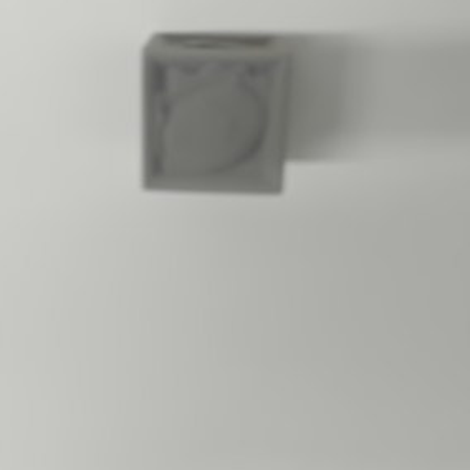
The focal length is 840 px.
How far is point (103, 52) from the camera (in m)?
0.35
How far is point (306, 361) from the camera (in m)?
0.39
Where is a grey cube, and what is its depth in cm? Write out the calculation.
Pixel: (214, 88)
Opposite edges: (144, 110), (287, 114)
Apparent size = √((287 − 144)² + (114 − 110)²) = 143 px
Actual size ≈ 5.2 cm
Distance from the camera = focal length × actual size / apparent size = 840 × 5.2 / 143 = 30.5 cm
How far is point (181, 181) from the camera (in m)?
0.31
